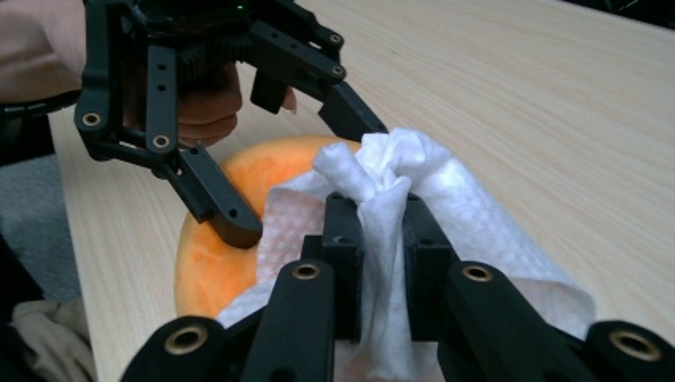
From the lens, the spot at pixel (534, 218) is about 22.4 cm away.
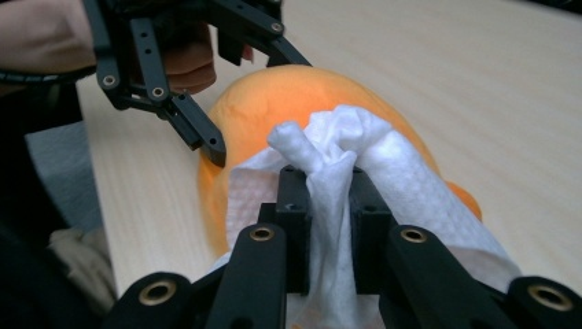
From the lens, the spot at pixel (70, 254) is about 32.6 cm away.
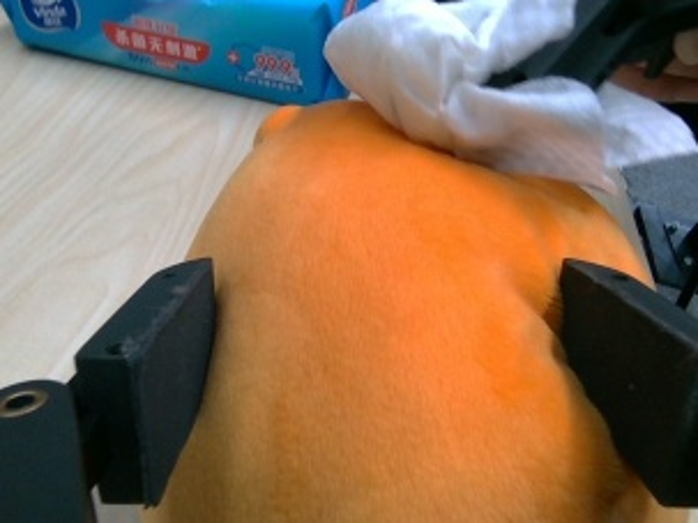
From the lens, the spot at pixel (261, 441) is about 7.5 cm away.
